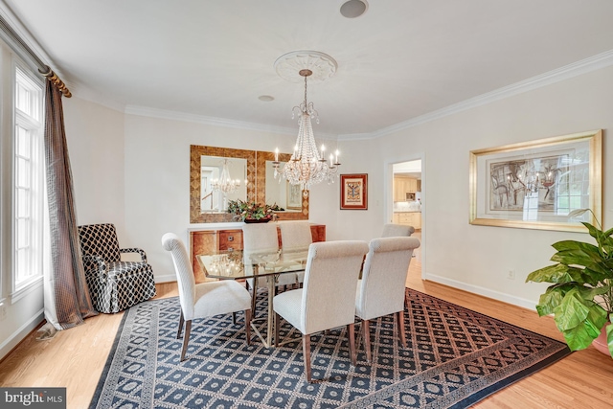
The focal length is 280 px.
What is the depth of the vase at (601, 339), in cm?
223.6
